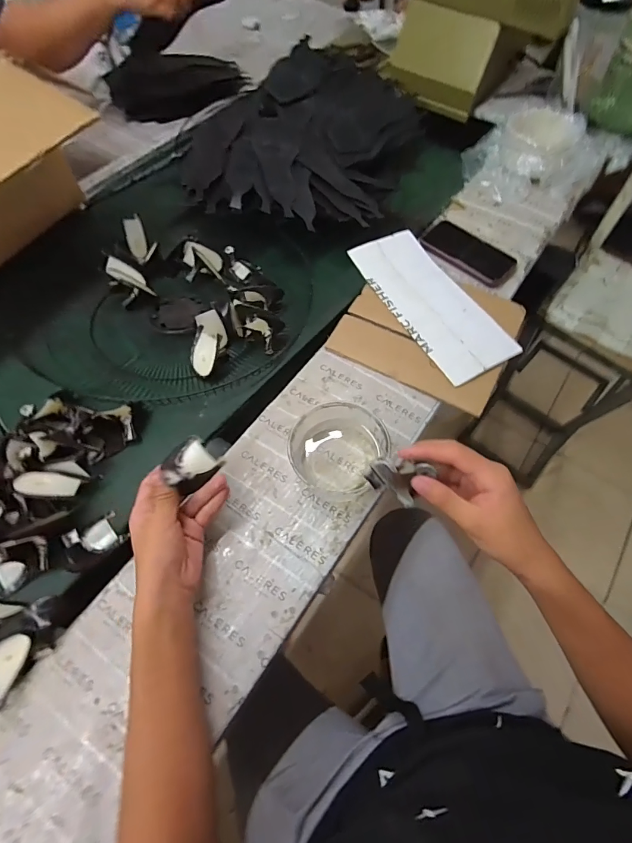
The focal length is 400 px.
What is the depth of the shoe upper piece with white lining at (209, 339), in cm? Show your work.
Edges: (214, 309), (204, 378)
Physical size ≈ 10.4 cm
Size in pixels = √((214 − 204)² + (378 − 309)²) = 70 px
Depth = focal length × physical size ÷ size in pixels = 400 × 10.4 ÷ 70 = 59.4 cm
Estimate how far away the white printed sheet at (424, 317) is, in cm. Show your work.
Edges: (367, 242), (489, 370)
Physical size ≈ 28.2 cm
Size in pixels = √((489 − 367)² + (370 − 242)²) = 177 px
Depth = focal length × physical size ÷ size in pixels = 400 × 28.2 ÷ 177 = 63.7 cm
